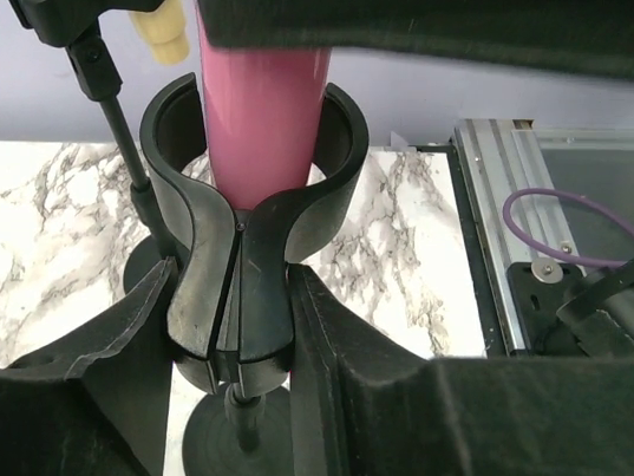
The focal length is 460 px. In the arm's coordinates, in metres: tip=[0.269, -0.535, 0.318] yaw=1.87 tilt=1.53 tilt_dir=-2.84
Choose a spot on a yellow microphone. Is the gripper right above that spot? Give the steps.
Yellow microphone: pixel (159, 28)
Going straight down, the gripper lands at: (239, 276)
Offset right in the image ≈ -0.051 m
Offset up in the image ≈ 0.173 m
Image right, in the arm's axes = (cos(yaw), sin(yaw)) = (cos(1.87), sin(1.87)) = (-0.295, 0.956)
Image up, in the arm's axes = (-sin(yaw), cos(yaw)) = (-0.956, -0.295)
Move = offset right × image right + offset up × image up = -0.051 × (-0.295, 0.956) + 0.173 × (-0.956, -0.295) = (-0.150, -0.100) m
New position = tip + move = (0.269, -0.535) + (-0.150, -0.100) = (0.119, -0.635) m
Length of the move = √((-0.150)² + (-0.100)²) = 0.180 m
Lined up (within 0.02 m)? 0.180 ≥ 0.02, so no
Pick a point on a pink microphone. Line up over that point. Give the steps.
Pink microphone: pixel (262, 95)
Going straight down, the gripper lands at: (239, 276)
Offset right in the image ≈ 0.010 m
Offset up in the image ≈ 0.014 m
Image right, in the arm's axes = (cos(yaw), sin(yaw)) = (cos(1.87), sin(1.87)) = (-0.295, 0.956)
Image up, in the arm's axes = (-sin(yaw), cos(yaw)) = (-0.956, -0.295)
Move = offset right × image right + offset up × image up = 0.010 × (-0.295, 0.956) + 0.014 × (-0.956, -0.295) = (-0.016, 0.005) m
New position = tip + move = (0.269, -0.535) + (-0.016, 0.005) = (0.253, -0.530) m
Length of the move = √((-0.016)² + 0.005²) = 0.017 m
Lined up to begin with (within 0.02 m)? 0.017 < 0.02, so yes
